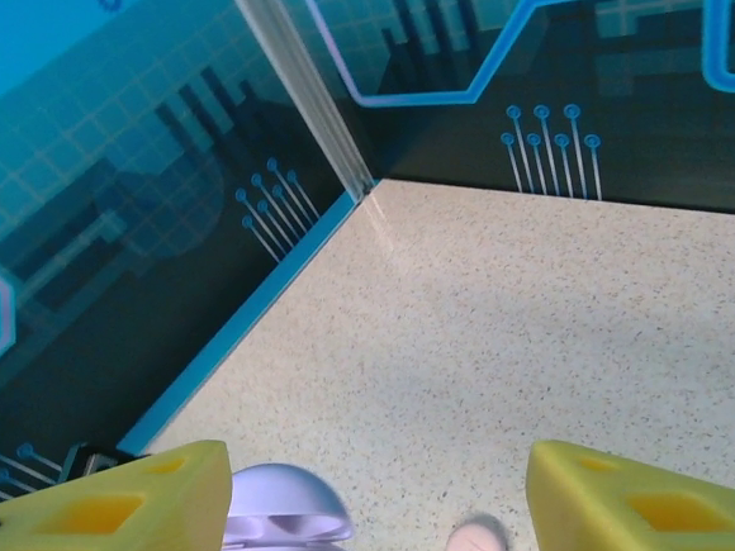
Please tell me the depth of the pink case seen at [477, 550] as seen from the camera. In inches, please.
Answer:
15.4 inches
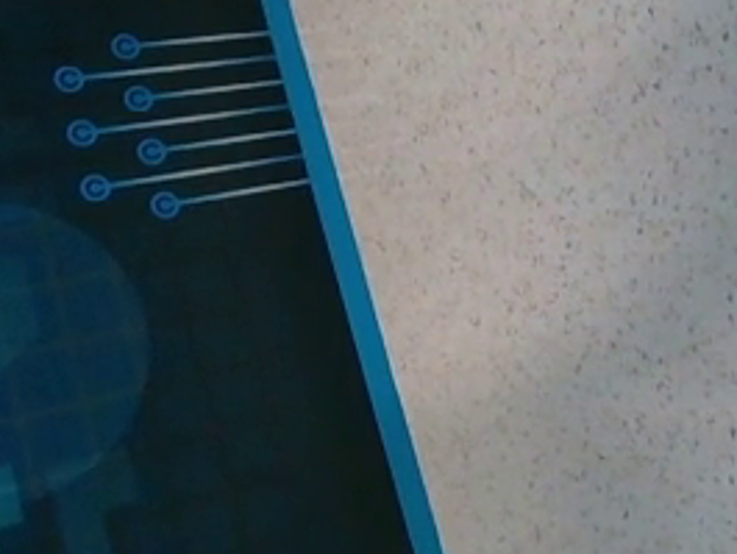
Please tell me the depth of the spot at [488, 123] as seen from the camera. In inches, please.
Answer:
19.5 inches
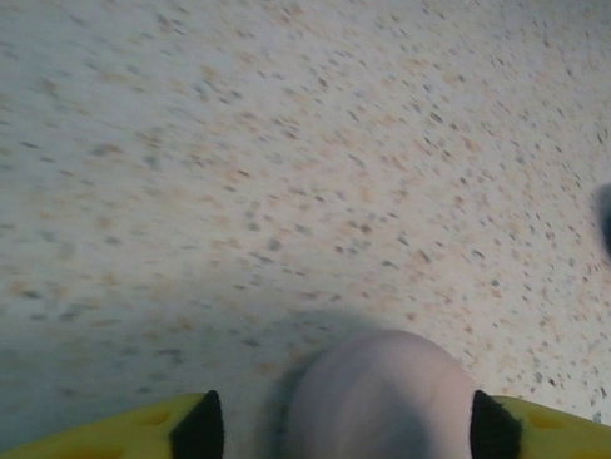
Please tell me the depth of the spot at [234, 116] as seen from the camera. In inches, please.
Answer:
5.4 inches
